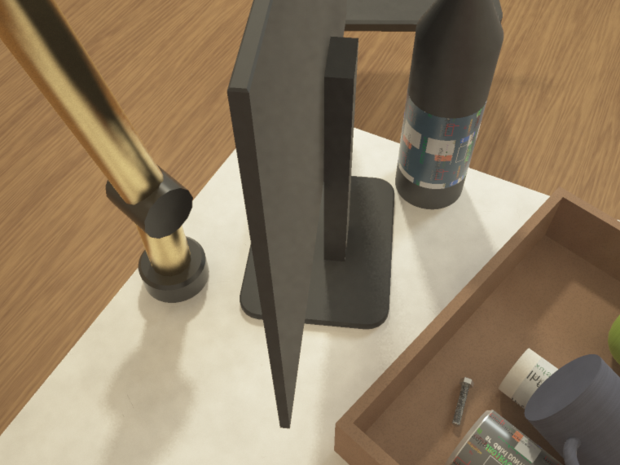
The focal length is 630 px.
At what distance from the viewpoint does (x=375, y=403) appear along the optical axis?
580 mm

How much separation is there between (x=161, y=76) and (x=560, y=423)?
5.884ft

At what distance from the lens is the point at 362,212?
2.565 ft

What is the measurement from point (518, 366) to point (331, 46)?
0.35 m

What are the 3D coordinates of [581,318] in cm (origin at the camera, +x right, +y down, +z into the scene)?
(30.1, 9.6, 69.5)

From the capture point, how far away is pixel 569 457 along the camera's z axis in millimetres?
482

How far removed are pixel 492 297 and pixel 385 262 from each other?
0.13 meters

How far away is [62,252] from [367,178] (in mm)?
1075

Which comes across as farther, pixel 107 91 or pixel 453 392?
pixel 453 392

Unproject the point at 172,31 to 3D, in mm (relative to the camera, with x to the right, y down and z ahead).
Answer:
(-473, -691, 2167)

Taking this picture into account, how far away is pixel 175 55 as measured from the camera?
6.846 ft

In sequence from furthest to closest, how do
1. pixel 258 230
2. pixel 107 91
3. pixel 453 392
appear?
pixel 453 392 → pixel 107 91 → pixel 258 230

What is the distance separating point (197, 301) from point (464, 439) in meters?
0.33

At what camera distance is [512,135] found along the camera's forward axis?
184.0cm

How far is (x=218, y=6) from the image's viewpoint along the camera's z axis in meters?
2.25

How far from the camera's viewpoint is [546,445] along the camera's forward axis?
2.007ft

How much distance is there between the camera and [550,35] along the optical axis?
2121 mm

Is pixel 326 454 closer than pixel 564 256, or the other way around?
pixel 326 454

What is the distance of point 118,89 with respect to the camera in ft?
6.52

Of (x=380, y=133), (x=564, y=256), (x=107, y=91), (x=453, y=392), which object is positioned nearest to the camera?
(x=107, y=91)

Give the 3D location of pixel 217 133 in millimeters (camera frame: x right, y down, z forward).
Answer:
(-272, -292, 1863)

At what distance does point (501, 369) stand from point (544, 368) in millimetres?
61

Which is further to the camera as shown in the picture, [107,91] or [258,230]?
[107,91]
